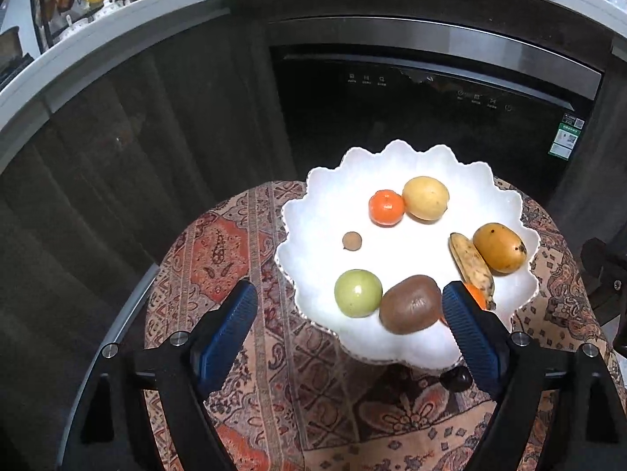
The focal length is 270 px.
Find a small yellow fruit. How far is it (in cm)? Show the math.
Pixel: (424, 195)
Endpoints: (402, 193), (447, 203)
Size in pixels = sqrt((447 - 402)**2 + (203 - 193)**2) = 46 px
Actual size ~ 5.8 cm
Distance from the camera = focal length * actual size / size in pixels = 270 * 5.8 / 46 = 34.0 cm
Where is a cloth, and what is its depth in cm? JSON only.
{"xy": [297, 412], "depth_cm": 21.1}
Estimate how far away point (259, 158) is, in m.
0.616
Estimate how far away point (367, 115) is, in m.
0.496
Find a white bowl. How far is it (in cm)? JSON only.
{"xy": [312, 258], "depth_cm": 29.8}
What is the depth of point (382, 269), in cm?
31.4
